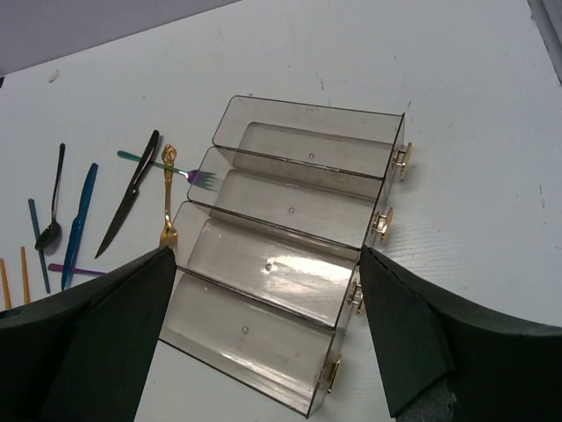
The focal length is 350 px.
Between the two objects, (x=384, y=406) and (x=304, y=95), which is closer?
(x=384, y=406)

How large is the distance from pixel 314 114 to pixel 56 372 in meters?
0.453

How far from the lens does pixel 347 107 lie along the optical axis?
18.48 inches

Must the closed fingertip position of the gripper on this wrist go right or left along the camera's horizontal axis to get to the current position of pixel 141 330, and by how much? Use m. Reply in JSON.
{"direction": "left", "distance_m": 0.040}

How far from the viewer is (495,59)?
16.85 inches

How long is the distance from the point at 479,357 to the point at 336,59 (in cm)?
51.3

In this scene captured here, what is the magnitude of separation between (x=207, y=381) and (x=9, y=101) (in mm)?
736

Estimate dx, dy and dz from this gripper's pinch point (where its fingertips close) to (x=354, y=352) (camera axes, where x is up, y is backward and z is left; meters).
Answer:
(-0.128, -0.213, -0.084)

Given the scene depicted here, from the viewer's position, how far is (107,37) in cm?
68.4

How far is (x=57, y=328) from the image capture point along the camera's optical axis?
0.071m

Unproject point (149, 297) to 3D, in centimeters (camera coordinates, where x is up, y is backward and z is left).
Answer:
(-2.8, -12.0, 4.6)

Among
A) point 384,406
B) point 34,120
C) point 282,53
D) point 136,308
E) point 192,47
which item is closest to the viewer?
point 136,308

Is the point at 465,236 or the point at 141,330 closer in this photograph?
the point at 141,330

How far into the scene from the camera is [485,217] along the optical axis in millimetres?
368

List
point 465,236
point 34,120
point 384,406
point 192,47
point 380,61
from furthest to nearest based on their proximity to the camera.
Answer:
point 34,120, point 192,47, point 380,61, point 465,236, point 384,406

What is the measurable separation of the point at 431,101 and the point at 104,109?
549mm

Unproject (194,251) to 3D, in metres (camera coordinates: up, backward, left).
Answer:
(-0.047, -0.463, 0.117)

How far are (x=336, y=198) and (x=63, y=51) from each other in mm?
680

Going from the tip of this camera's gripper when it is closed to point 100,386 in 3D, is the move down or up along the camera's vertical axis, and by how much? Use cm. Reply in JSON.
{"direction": "down", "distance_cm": 2.7}

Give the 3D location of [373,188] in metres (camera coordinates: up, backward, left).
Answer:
(0.032, -0.399, -0.107)

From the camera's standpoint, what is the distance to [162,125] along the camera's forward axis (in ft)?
1.845

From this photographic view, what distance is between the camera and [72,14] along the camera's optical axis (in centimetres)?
64.0

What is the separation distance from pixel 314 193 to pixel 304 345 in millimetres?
182

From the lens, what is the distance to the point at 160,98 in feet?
1.922

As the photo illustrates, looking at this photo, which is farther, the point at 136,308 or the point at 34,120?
the point at 34,120

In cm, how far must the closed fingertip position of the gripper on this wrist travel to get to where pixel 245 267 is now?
29.1

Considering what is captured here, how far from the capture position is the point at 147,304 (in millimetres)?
119
